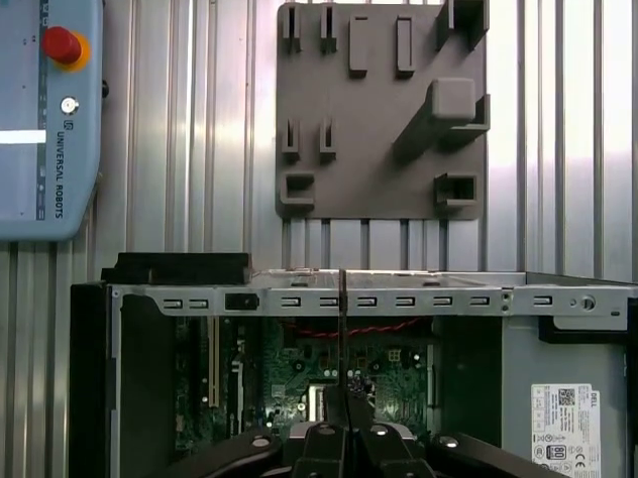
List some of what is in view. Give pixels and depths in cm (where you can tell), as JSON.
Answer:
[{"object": "pendant", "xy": [47, 117], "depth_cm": 36.3}, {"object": "ram", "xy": [342, 330]}]

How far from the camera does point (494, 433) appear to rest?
25.4 centimetres

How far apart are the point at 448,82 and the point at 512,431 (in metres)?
0.225

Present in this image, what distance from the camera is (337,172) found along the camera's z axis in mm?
397

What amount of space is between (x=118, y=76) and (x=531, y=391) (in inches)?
17.87

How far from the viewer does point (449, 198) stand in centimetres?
38.1

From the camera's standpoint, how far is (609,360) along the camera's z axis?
0.244 metres

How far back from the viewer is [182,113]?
40.3cm

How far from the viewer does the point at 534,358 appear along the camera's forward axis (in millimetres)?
244

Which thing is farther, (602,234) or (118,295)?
(602,234)

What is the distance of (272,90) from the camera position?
403mm

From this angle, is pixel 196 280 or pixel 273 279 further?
pixel 273 279

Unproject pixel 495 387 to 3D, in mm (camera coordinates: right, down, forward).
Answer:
(113, 95, 253)

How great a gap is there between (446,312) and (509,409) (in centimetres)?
7.8

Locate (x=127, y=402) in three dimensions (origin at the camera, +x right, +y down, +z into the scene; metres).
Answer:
(-0.121, 0.104, 0.250)

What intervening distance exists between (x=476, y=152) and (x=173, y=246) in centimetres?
31.8

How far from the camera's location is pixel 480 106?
370 mm

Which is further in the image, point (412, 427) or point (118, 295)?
point (412, 427)
